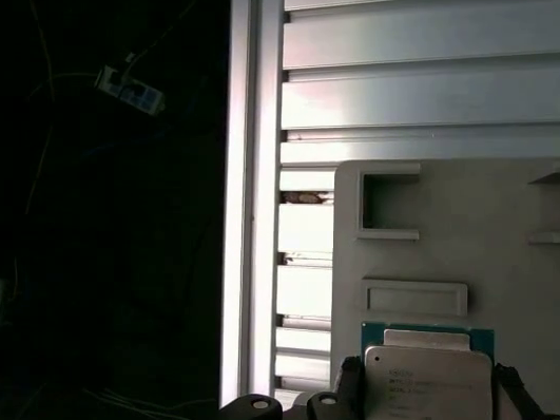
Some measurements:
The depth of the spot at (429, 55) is 25.5 centimetres.
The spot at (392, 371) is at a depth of 14.5 centimetres.
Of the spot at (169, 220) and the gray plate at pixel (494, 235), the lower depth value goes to the gray plate at pixel (494, 235).
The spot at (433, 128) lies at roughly 25.2 centimetres from the camera.
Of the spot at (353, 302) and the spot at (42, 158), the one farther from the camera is the spot at (42, 158).
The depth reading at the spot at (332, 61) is 27.1 centimetres.
